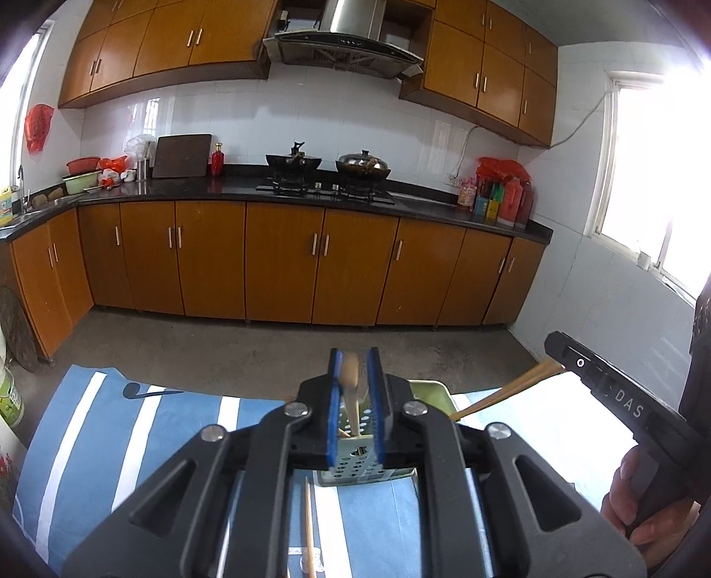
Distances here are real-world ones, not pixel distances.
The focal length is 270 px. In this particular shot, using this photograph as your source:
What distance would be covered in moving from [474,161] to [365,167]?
3.393 feet

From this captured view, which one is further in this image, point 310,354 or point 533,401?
point 310,354

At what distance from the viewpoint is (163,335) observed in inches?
49.10

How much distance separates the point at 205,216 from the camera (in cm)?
114.0

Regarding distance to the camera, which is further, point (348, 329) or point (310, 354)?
point (348, 329)

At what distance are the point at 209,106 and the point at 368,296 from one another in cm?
162.8

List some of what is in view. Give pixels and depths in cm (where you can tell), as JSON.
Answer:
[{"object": "wooden utensil handle", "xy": [350, 391]}, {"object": "perforated metal holder", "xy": [355, 462], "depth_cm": 24.8}]

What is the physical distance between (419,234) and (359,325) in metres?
0.674

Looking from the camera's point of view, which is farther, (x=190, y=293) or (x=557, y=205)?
(x=557, y=205)

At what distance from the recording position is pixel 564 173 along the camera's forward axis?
1.367m

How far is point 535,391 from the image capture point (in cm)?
48.5

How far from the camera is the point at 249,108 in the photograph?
1380 millimetres

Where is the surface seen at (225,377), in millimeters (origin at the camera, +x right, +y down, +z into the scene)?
(-606, 410, 1141)

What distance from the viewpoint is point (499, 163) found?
1.696 m

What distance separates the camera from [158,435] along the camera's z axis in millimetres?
267

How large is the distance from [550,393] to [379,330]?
1262 mm

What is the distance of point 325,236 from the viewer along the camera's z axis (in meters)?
1.312

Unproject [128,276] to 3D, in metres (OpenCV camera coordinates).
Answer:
(-1.306, -0.077, 1.172)
